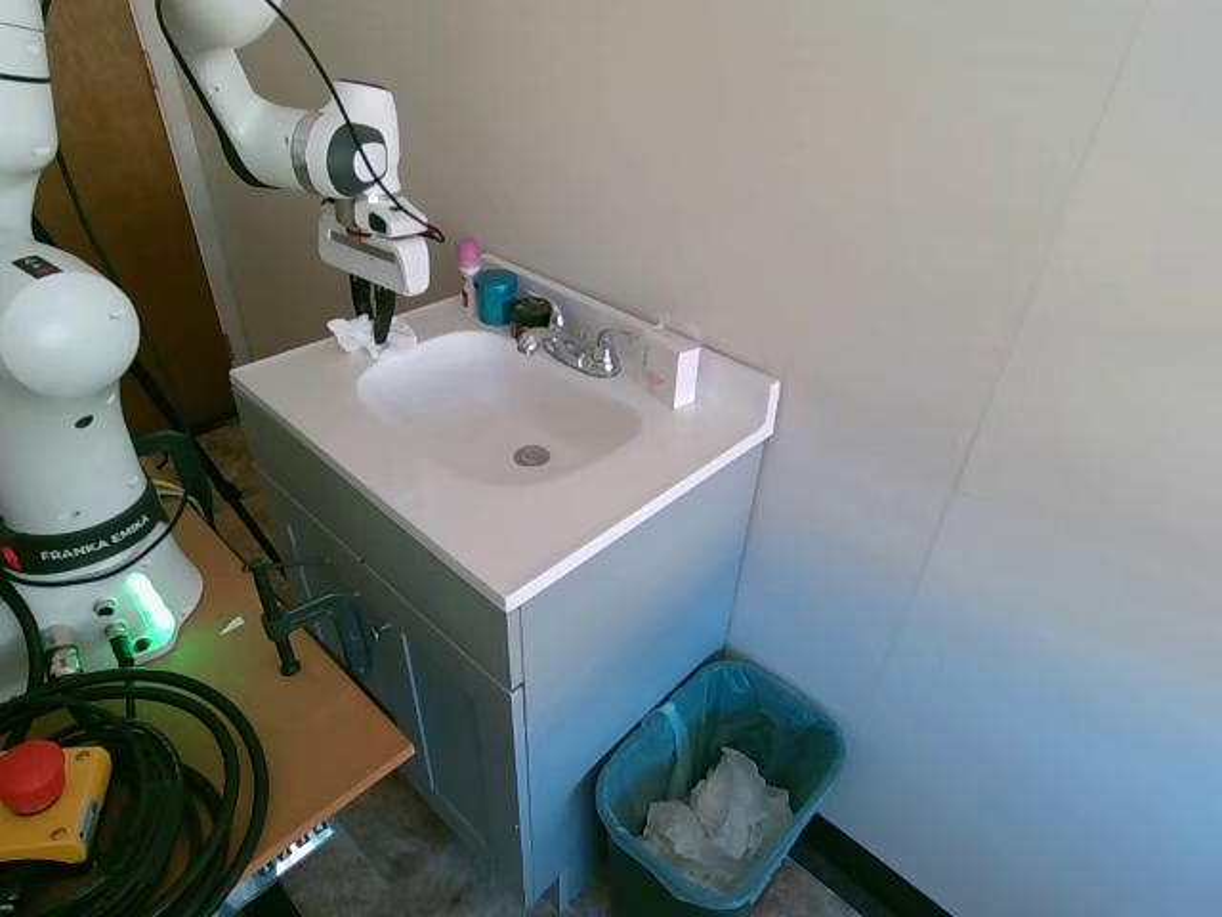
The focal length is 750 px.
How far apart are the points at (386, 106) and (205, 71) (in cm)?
21.5
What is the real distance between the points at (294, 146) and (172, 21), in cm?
16.7
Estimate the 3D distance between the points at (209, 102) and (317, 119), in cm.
11.3
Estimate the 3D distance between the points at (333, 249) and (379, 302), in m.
0.105
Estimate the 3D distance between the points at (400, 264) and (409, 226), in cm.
5.1
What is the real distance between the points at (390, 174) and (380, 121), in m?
0.069
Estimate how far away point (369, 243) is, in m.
1.028
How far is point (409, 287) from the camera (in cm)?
101.0
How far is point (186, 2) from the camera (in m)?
0.673
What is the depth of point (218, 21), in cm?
68.9
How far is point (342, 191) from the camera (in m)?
0.899
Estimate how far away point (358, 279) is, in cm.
108.1
